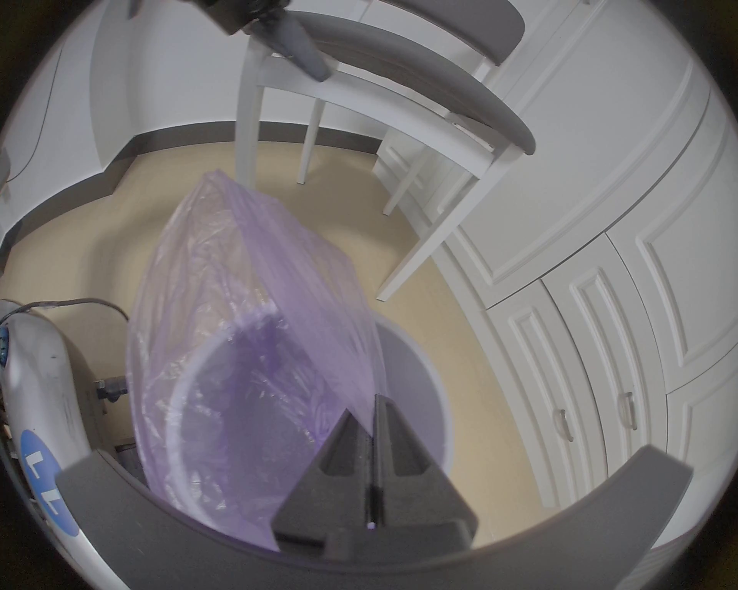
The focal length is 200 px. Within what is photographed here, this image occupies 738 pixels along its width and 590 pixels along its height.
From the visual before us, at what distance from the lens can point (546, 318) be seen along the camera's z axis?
38.3 cm

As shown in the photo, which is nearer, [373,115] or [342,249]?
[373,115]

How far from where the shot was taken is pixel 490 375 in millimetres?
528

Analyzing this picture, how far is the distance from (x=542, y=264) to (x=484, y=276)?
0.164 meters

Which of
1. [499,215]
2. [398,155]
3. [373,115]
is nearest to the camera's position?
[373,115]

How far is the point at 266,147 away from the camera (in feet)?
2.211

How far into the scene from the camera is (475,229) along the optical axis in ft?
1.669

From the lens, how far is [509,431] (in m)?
0.453

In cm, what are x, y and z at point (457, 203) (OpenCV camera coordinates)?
(13.3, -13.9, 26.9)

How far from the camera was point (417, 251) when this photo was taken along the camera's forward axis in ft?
1.177

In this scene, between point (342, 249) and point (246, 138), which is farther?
point (342, 249)

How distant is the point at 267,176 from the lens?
581 mm

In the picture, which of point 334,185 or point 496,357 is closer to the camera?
point 496,357

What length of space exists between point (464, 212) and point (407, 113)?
166 mm

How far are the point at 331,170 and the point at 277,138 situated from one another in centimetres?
33.7

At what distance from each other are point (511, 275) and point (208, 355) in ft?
1.954

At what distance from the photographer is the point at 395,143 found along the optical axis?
674 millimetres

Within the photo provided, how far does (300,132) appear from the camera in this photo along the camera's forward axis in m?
0.736

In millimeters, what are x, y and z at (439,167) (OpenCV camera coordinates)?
(227, -412, 551)

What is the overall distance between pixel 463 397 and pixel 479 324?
227mm

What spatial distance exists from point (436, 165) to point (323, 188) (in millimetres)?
396

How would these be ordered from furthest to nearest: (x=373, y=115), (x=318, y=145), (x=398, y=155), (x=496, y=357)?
(x=318, y=145)
(x=398, y=155)
(x=496, y=357)
(x=373, y=115)

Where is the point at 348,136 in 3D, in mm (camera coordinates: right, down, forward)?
(-103, -806, 838)
